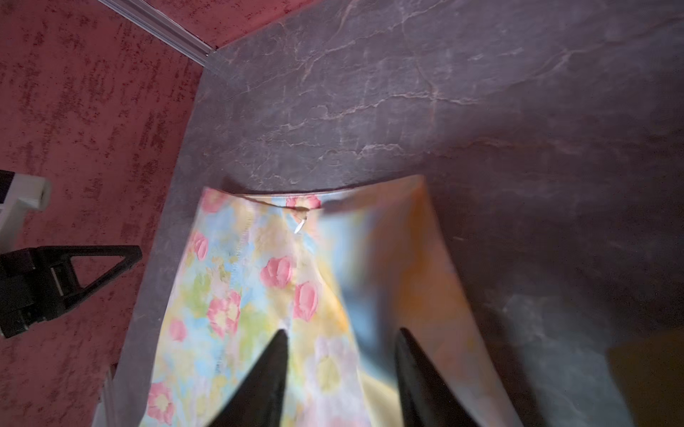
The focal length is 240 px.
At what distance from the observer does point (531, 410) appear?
0.114 m

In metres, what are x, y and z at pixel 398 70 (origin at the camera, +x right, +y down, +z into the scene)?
(0.050, -0.106, 0.199)

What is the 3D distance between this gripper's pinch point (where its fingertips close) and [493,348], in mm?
92

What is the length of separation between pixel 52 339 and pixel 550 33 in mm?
860

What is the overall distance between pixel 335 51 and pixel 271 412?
28.2 centimetres

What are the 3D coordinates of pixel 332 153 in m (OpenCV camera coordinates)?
(-0.005, -0.048, 0.230)

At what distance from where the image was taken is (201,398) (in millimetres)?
264

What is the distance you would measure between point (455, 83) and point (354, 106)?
0.087m

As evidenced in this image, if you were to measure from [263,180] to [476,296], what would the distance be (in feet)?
0.804

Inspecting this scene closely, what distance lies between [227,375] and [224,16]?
0.526m

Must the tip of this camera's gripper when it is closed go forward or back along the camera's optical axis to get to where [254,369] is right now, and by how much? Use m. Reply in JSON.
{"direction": "back", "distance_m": 0.021}

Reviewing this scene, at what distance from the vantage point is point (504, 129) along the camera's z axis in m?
0.143

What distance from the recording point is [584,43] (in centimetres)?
12.7

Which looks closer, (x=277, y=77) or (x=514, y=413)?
(x=514, y=413)

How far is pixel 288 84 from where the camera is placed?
30.2cm

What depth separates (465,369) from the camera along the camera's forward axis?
0.124 metres

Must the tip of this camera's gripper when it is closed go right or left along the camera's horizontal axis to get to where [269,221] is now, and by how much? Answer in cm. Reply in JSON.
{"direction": "left", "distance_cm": 7.1}

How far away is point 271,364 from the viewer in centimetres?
7.5

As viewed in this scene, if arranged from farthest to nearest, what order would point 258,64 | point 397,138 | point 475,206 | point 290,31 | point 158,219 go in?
point 158,219 > point 258,64 > point 290,31 > point 397,138 > point 475,206

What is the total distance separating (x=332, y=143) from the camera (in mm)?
232

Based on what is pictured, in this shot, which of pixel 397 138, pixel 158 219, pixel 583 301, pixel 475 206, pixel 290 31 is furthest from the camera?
pixel 158 219

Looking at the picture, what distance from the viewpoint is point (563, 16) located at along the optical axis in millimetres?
135

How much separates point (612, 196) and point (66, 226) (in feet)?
2.457

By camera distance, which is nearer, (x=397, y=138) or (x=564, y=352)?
(x=564, y=352)

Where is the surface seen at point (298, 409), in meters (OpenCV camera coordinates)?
(-0.029, 0.140, 0.177)

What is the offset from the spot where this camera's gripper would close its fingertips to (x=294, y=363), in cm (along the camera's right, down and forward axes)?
(-3.3, 6.4, 9.4)

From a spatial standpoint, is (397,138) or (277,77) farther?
(277,77)
